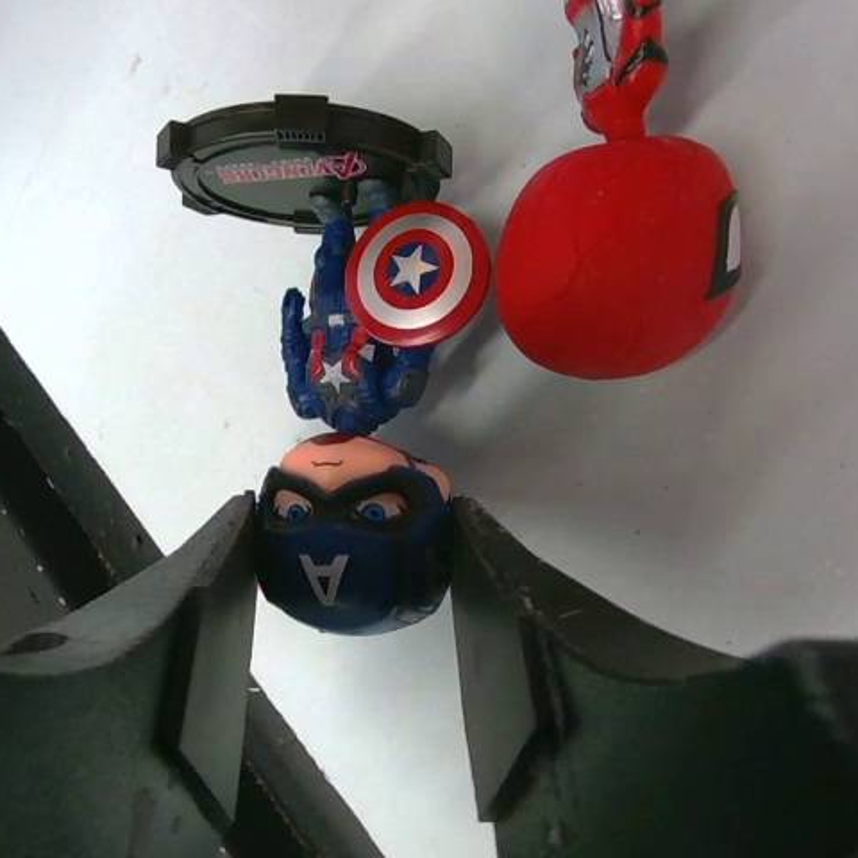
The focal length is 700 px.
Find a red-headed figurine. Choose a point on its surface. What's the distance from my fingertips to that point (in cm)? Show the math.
Where the fingertips would meet: at (356, 513), depth: about 14.9 cm
Red-headed figurine: at (617, 269), depth: about 10.9 cm
Forward = object depth - fingertip depth = 10.9 - 14.9 = -4.0 cm
Right of the fingertips: about 4.1 cm
Down from the fingertips: about -4.3 cm
Distance = sqrt(forward^2 + right^2 + down^2) = sqrt((-4.0)^2 + 4.1^2 + (-4.3)^2) = 7.2 cm
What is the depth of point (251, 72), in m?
0.180
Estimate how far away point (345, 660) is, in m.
0.175
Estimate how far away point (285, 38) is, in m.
0.175
